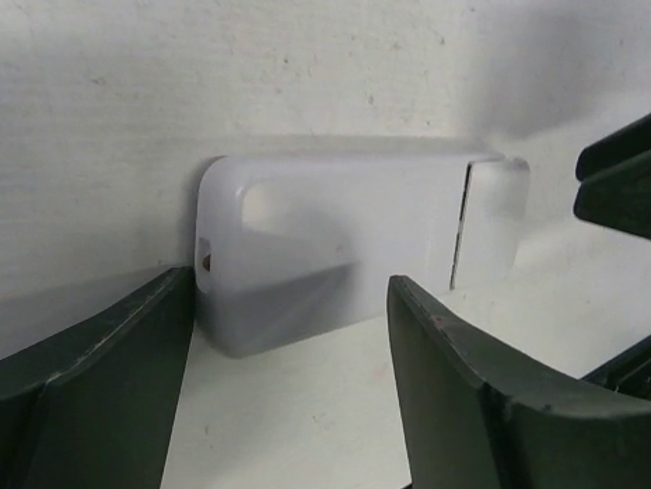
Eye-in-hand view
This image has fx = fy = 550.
Q1. Give the 3D distance separating point x=387, y=206 and the remote control @ x=350, y=227.
A1. 1.6 cm

Q2. Give the 3D distance separating point x=27, y=171 and point x=640, y=233.
A2. 17.2 cm

Q3. Give the 3D distance separating point x=403, y=457 and point x=381, y=2.
A3. 19.0 cm

Q4. Give the 3D distance separating point x=263, y=122 and point x=315, y=348.
A4. 8.2 cm

